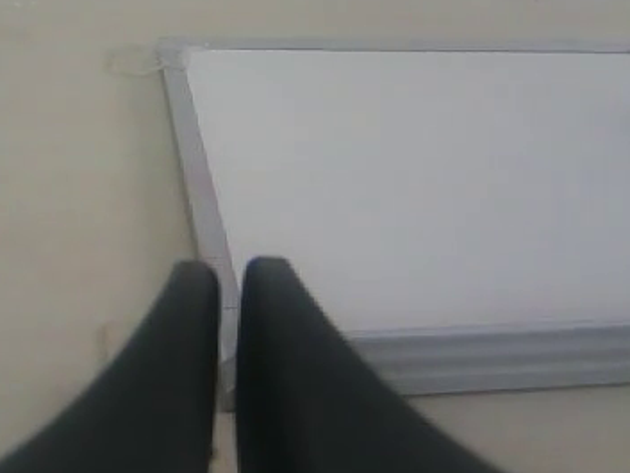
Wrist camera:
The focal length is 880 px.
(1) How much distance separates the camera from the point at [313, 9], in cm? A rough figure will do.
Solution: 66 cm
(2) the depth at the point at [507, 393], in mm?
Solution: 386 mm
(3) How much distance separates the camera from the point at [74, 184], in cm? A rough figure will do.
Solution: 45 cm
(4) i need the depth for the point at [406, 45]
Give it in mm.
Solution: 625 mm
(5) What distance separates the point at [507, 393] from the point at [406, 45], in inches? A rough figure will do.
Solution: 12 in
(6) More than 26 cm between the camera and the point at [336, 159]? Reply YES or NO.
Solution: YES
